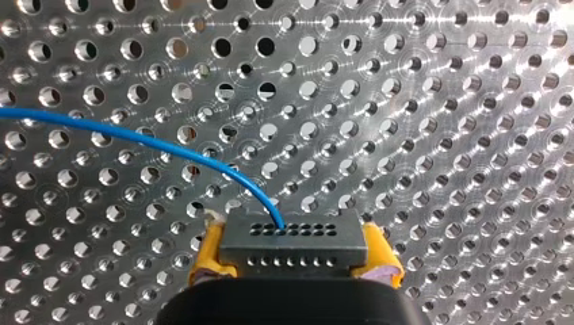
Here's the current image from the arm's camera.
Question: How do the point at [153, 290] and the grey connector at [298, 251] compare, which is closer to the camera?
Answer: The closer one is the grey connector at [298, 251].

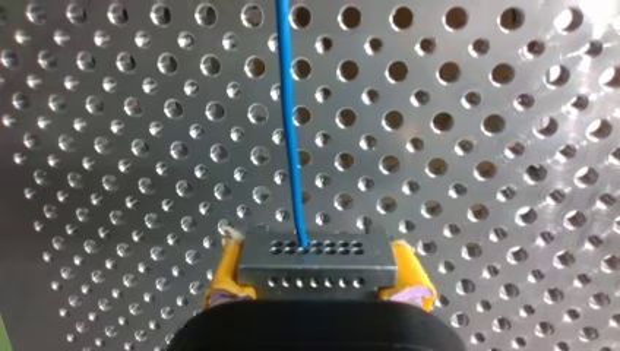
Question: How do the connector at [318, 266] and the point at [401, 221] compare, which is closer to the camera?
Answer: The closer one is the connector at [318, 266].

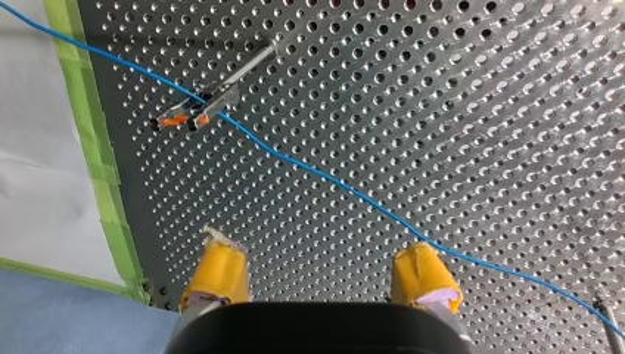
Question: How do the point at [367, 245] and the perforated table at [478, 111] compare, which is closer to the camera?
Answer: The closer one is the perforated table at [478, 111].

